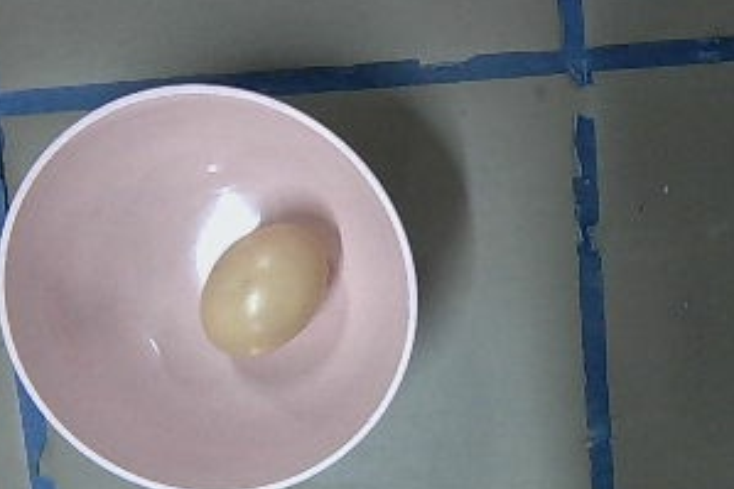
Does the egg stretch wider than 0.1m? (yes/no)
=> no
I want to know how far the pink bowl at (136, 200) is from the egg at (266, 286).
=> Approximately 0.06m.
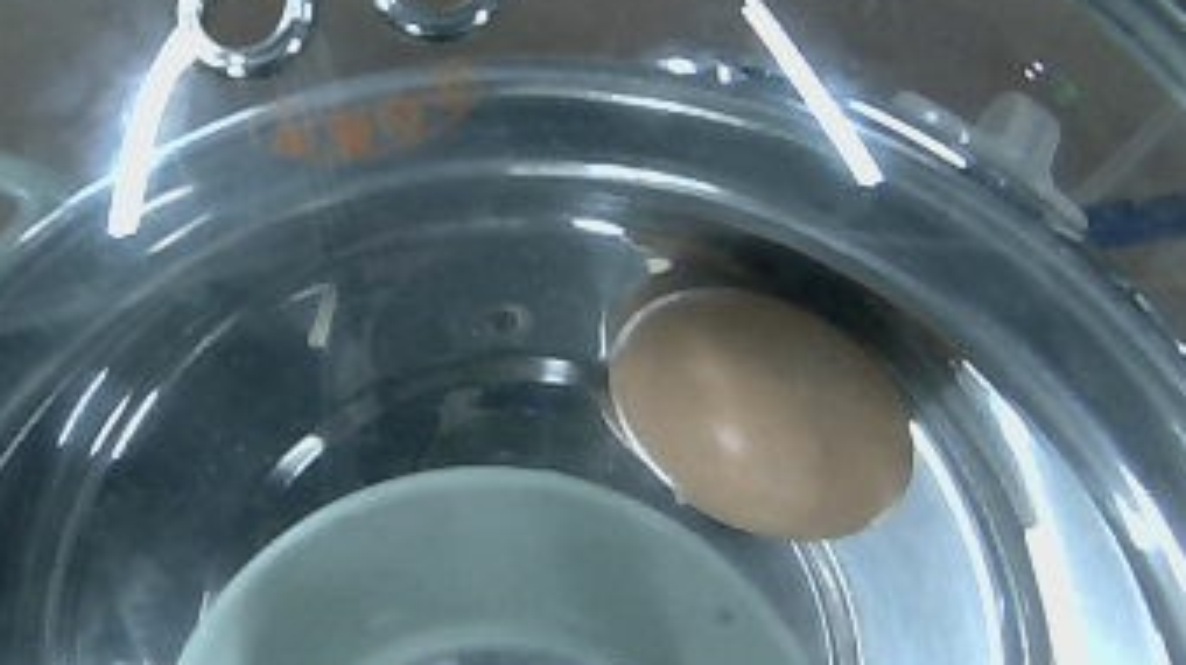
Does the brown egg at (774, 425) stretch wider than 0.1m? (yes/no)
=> no
